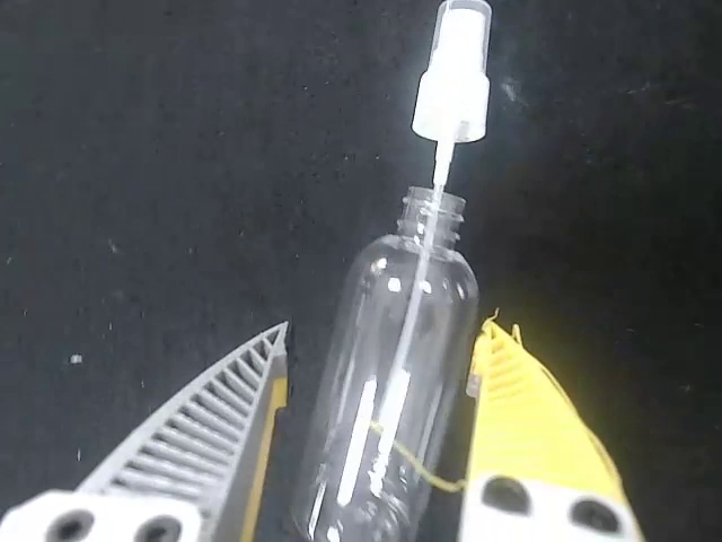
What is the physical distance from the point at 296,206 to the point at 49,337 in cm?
13.5

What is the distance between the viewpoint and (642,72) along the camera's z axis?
162mm

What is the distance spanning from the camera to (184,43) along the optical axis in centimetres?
21.5

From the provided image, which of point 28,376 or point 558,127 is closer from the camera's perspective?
point 558,127

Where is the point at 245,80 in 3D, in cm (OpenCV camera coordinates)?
(-4.1, -7.4, 20.7)

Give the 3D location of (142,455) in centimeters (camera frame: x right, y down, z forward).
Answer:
(-3.5, 3.2, 8.7)

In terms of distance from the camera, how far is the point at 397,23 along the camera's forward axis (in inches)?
7.35

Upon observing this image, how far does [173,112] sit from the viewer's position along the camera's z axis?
0.22 metres

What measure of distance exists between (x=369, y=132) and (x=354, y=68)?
2.5 cm

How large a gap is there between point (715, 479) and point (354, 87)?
0.18 metres

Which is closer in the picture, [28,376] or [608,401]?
[608,401]

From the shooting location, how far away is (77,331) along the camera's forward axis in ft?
0.76

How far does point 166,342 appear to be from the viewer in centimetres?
21.7

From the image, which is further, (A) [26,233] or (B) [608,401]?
(A) [26,233]

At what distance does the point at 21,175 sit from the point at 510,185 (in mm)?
220

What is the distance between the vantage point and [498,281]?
0.576 ft

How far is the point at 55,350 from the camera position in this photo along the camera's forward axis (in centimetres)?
23.6

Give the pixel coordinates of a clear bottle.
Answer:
(385,385)
